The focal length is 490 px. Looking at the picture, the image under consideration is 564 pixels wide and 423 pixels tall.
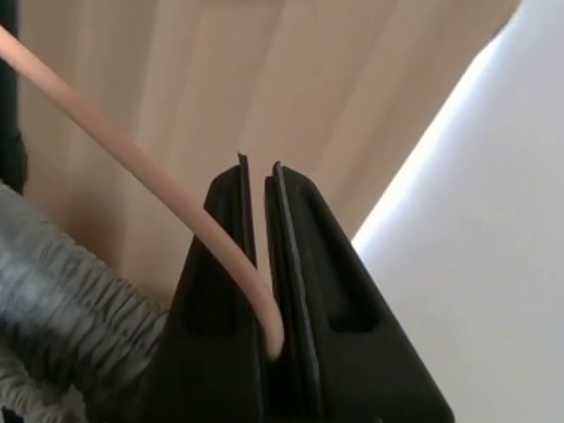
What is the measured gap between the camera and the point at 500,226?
0.845 metres

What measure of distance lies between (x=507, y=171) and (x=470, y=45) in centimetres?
21.3

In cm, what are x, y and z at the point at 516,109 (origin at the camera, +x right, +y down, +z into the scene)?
(36.5, -16.0, 79.5)

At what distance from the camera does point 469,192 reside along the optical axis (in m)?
0.881

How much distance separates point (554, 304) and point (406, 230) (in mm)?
285

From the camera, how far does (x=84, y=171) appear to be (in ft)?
2.428

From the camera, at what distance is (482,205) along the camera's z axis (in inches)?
34.07

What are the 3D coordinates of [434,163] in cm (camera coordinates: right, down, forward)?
(27.8, -8.8, 92.5)

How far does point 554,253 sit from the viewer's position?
30.91 inches

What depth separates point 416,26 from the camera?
0.747 meters

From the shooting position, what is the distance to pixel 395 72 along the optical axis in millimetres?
806

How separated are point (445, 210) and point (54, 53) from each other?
70.6 centimetres

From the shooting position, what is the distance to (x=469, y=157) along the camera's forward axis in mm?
871

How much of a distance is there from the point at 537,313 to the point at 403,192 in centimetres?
31.1

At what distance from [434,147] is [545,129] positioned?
0.621 ft

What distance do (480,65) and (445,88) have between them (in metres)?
0.072

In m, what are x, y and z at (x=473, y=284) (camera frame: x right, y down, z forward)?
(0.337, 0.130, 0.901)

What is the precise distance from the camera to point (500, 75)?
0.807 m
